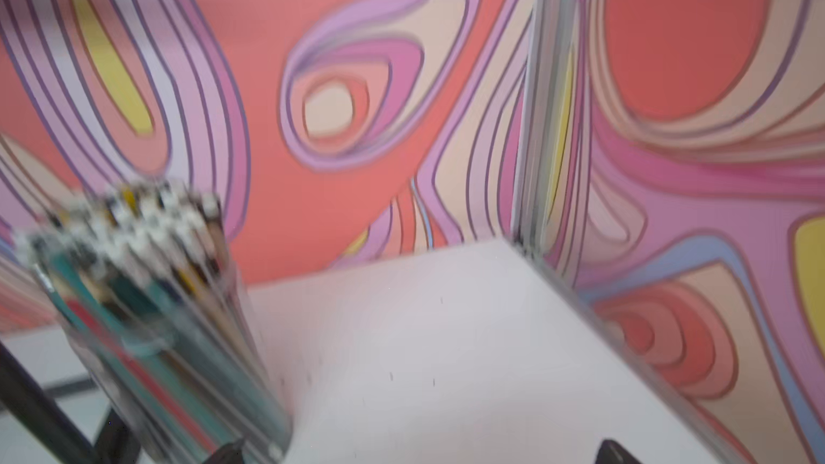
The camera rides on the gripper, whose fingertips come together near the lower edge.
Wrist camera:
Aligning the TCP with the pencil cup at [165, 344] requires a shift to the left.
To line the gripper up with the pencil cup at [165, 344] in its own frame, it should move 130 millimeters left and 30 millimeters down.
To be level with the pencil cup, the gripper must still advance 80 millimeters.
